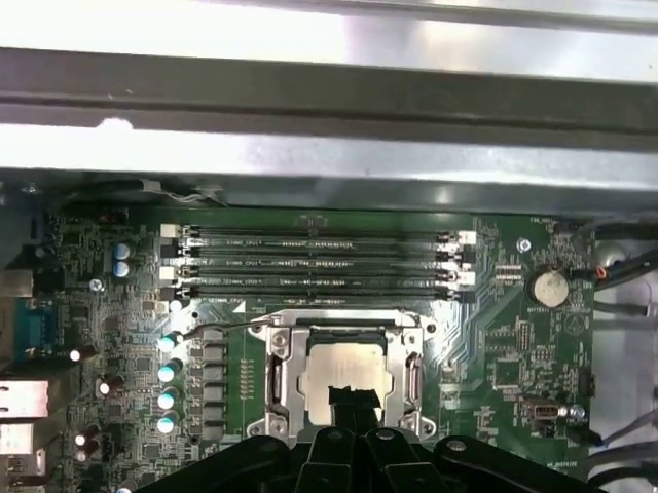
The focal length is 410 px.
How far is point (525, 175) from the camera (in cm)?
7.2
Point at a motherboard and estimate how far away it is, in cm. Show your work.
Location: (177, 313)
Opposite edges: (11, 349), (591, 349)
Apparent size = 591 - 11 = 580 px
Real size ≈ 31.0 cm
Distance from the camera = focal length × real size / apparent size = 410 × 31.0 / 580 = 21.9 cm
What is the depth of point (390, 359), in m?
0.217
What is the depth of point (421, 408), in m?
0.222
